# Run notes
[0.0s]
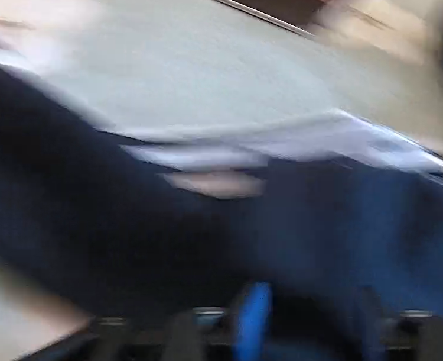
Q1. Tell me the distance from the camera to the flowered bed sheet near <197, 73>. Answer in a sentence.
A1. The camera is 14 inches from the flowered bed sheet near <197, 73>.

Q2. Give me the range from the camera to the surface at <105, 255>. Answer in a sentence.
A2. That's 8 inches.

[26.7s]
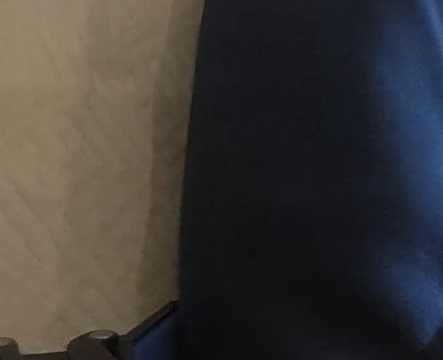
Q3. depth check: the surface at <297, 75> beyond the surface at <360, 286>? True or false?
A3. True.

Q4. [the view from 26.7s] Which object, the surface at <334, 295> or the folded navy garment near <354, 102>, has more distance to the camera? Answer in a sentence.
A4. The folded navy garment near <354, 102>, it's more distant.

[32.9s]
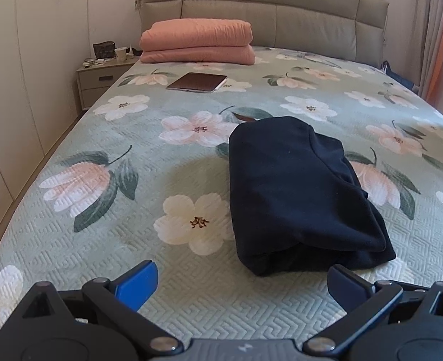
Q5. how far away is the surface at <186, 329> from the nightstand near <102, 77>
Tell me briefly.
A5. roughly 77 inches

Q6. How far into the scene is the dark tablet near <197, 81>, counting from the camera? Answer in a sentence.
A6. It's roughly 40 inches from the lens.

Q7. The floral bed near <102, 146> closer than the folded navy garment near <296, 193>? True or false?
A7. False.

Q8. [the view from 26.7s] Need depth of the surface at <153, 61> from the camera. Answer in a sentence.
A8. It's roughly 7 inches from the lens.

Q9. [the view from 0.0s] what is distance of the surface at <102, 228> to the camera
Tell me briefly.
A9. Estimated at 8 inches.

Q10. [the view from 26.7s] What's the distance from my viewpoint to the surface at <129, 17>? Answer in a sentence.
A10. The depth is 7 inches.

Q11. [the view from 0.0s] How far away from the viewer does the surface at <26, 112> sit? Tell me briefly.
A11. About 8 inches.

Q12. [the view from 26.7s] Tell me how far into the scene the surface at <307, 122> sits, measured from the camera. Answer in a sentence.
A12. The surface at <307, 122> sits about 6 inches away.

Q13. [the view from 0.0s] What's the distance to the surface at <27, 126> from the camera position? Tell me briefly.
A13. Roughly 8 inches from the viewpoint.

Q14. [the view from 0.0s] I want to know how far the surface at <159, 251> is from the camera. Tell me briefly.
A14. Somewhere near 8 inches.

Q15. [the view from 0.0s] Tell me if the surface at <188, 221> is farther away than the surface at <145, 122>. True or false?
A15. False.

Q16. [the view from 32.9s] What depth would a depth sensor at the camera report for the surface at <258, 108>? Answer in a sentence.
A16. It's about 32 inches away.

